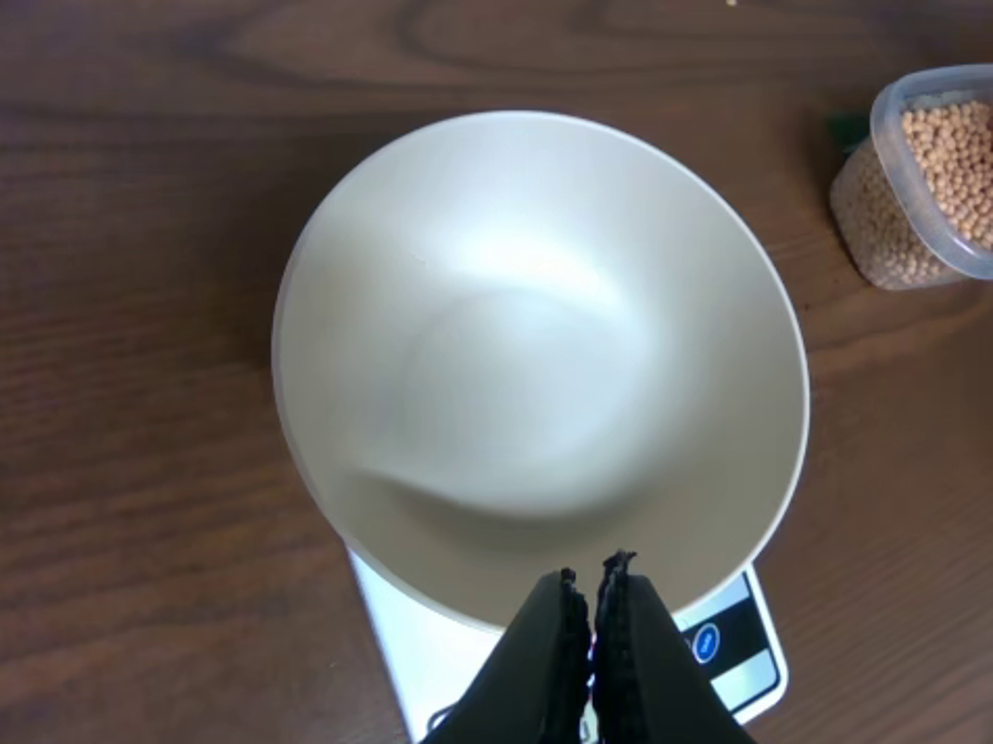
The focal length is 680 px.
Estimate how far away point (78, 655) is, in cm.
22.3
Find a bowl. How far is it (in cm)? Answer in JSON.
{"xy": [539, 353], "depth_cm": 27.4}
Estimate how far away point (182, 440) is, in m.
0.252
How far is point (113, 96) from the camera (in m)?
0.280
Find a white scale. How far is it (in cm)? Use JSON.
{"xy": [437, 649], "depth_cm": 24.2}
